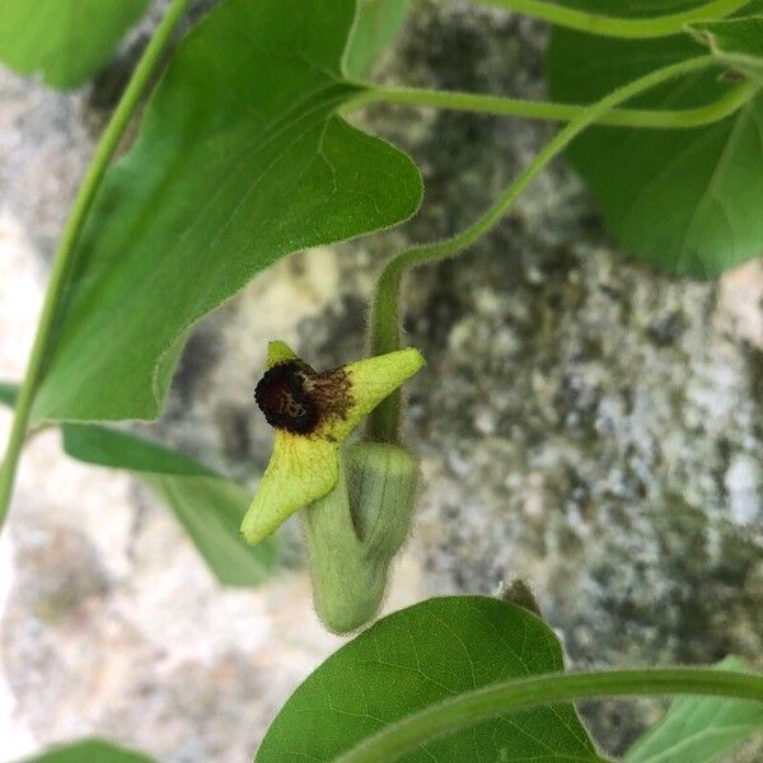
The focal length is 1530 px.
Give the true size of the curved stem at pixel column 560, row 108 along its longest axis. 0.059m
How far does the leaf stalk at pixel column 478, row 228 extend at its longest? 0.065m
